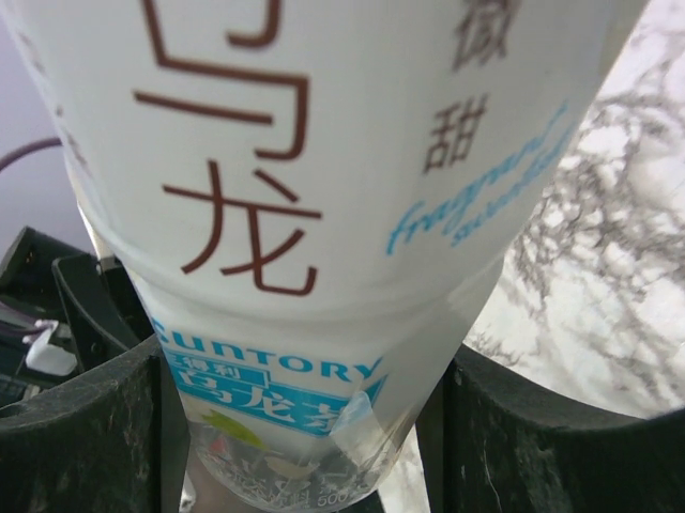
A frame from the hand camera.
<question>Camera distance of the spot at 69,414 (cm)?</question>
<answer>approx. 6.7 centimetres</answer>
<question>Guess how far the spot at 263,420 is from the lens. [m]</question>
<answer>approx. 0.089 metres</answer>
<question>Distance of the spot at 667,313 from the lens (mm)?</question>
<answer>approx. 401 millimetres</answer>
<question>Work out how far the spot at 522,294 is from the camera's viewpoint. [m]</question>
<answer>approx. 0.515 metres</answer>
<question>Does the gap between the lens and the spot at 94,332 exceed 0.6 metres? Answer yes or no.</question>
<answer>no</answer>
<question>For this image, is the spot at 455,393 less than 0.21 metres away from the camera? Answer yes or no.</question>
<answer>yes</answer>
